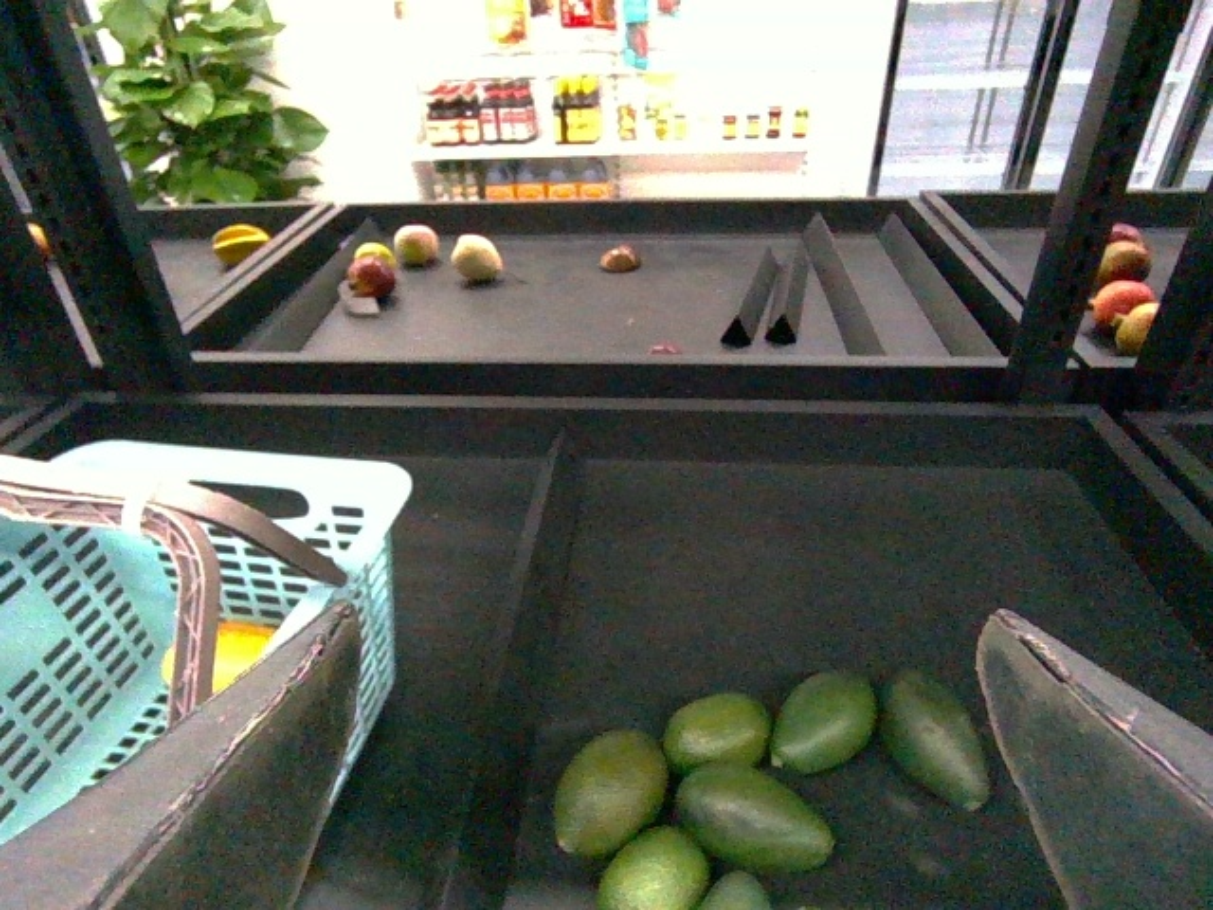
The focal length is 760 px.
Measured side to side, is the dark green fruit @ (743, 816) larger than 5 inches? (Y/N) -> N
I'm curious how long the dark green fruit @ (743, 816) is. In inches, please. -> 3.8 inches.
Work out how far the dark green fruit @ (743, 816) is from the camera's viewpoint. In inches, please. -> I'd say 18.3 inches.
